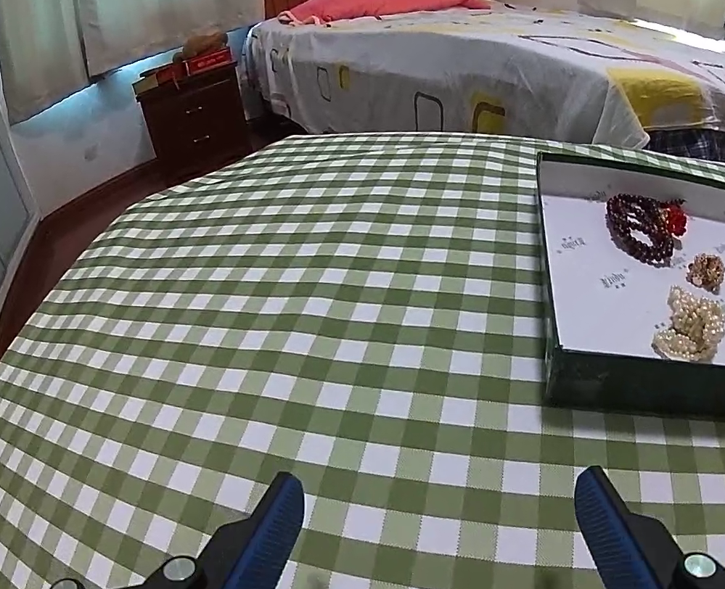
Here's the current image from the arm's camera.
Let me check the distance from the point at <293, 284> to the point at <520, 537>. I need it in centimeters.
Approx. 19.3 cm.
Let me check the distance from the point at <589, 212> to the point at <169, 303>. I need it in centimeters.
Approx. 30.3 cm.
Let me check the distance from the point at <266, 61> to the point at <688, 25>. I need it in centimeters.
Approx. 171.9 cm.
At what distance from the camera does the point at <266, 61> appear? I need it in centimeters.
Approx. 168.3 cm.
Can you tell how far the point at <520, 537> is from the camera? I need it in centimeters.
Approx. 13.4 cm.
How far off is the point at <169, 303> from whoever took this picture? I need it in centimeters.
Approx. 28.4 cm.
